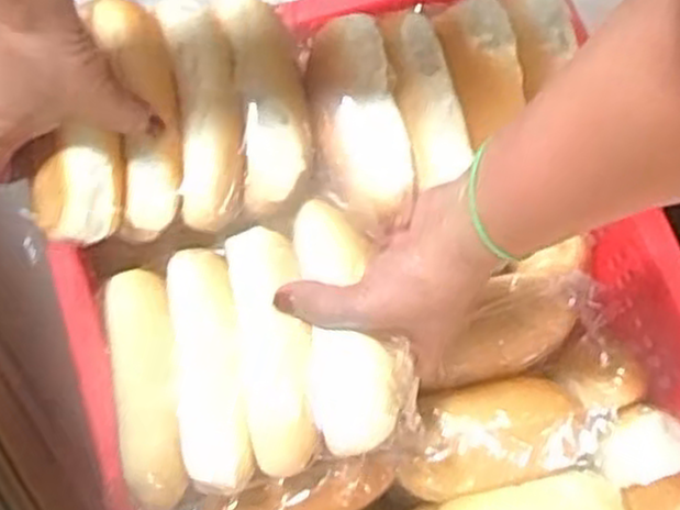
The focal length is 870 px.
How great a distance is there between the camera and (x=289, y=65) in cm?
53.1

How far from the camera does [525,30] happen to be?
557 millimetres

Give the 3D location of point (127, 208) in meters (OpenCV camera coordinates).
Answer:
(-0.118, -0.026, 0.483)

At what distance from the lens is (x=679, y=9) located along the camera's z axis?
10.29 inches

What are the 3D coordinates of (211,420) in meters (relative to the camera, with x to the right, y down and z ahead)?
(-0.068, 0.087, 0.455)

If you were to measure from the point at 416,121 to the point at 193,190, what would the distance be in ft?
0.456

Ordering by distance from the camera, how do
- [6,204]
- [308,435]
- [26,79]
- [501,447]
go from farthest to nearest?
[6,204] → [501,447] → [308,435] → [26,79]

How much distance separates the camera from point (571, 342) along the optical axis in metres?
0.550

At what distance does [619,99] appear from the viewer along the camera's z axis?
0.946ft

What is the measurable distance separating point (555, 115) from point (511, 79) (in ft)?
0.747

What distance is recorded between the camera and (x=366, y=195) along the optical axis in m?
0.512

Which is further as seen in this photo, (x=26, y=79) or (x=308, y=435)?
(x=308, y=435)

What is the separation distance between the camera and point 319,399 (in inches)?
18.16

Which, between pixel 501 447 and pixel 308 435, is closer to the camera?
pixel 308 435

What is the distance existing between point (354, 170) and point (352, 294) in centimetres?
10.1

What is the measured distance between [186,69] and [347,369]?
0.195m

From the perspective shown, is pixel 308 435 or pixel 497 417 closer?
pixel 308 435

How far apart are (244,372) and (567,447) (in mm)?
197

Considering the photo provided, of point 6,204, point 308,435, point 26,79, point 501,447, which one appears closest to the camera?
point 26,79

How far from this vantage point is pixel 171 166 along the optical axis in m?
0.491

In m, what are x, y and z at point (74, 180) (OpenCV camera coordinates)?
(-0.141, -0.039, 0.460)

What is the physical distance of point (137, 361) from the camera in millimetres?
473

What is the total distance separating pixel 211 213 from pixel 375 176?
0.098m
